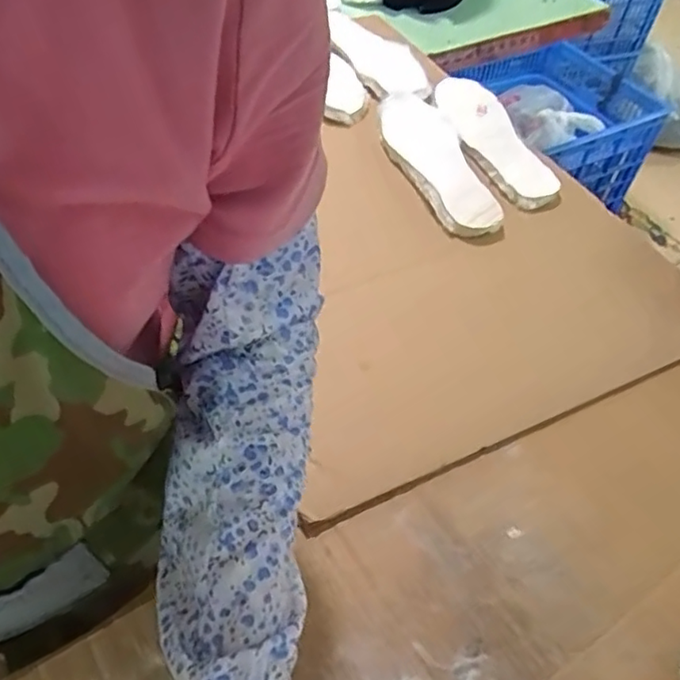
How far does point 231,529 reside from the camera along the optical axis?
1.051 ft

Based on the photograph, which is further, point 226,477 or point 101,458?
point 226,477

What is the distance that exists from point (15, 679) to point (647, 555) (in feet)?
1.48

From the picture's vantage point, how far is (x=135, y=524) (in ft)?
1.34

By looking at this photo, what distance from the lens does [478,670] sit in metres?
0.41

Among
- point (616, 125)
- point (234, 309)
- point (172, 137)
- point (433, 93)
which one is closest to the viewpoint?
point (172, 137)

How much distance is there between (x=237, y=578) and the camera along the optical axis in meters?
0.31

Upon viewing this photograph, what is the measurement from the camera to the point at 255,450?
13.08 inches

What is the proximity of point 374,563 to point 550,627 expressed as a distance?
0.439 feet

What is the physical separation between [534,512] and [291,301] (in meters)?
0.29

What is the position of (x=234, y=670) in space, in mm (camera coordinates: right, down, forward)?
(-50, 158, 289)

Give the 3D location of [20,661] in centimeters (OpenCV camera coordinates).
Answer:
(-21.5, 21.6, 40.6)

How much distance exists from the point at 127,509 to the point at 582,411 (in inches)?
15.35

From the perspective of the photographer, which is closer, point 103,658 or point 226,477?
point 226,477

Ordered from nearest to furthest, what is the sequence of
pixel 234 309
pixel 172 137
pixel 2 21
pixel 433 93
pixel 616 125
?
1. pixel 2 21
2. pixel 172 137
3. pixel 234 309
4. pixel 433 93
5. pixel 616 125

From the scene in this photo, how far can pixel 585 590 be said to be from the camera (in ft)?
1.49

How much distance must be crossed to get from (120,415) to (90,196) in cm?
9.5

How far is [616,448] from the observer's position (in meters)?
0.53

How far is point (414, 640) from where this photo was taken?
0.42m

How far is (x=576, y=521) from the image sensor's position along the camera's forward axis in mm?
484

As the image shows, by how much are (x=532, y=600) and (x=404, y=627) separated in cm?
10.0

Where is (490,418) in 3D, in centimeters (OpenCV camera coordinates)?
(22.8, 11.8, 91.1)

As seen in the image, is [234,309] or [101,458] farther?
[234,309]
